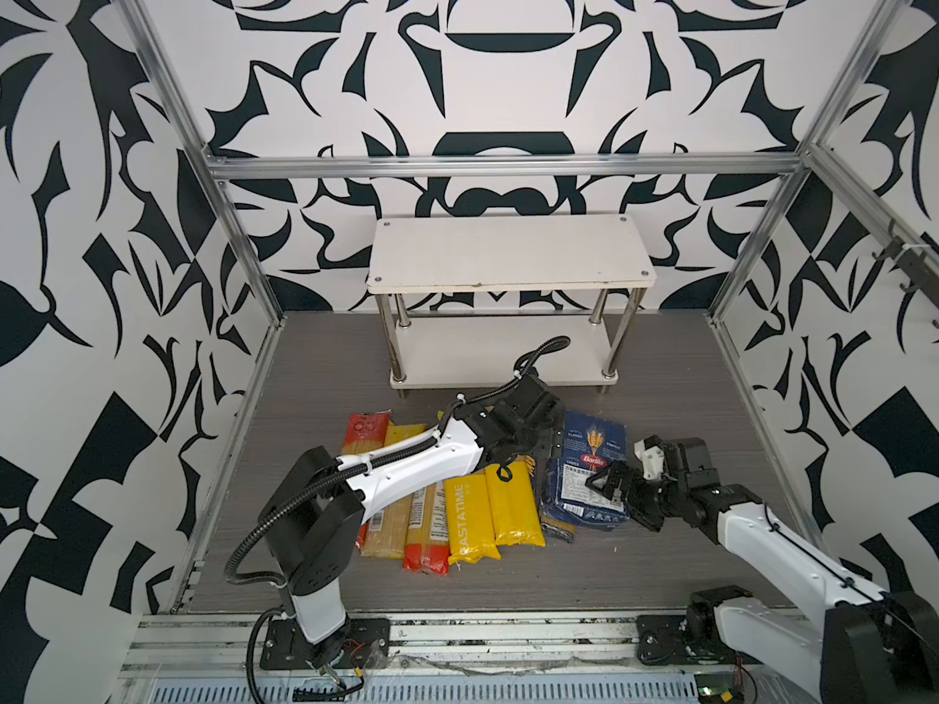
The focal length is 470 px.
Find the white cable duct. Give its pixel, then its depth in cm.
(548, 689), 71.5 cm
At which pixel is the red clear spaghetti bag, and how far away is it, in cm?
(427, 550), 81.4 cm
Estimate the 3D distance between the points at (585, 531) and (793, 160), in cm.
84.6
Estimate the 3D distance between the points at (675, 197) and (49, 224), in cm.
109.1
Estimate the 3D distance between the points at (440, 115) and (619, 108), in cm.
34.0
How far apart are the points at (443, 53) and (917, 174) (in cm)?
78.3
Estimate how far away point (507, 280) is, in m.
0.80
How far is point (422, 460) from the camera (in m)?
0.53
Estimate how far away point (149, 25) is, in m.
0.77
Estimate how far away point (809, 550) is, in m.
0.52
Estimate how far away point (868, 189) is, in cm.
79.7
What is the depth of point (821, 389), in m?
0.91
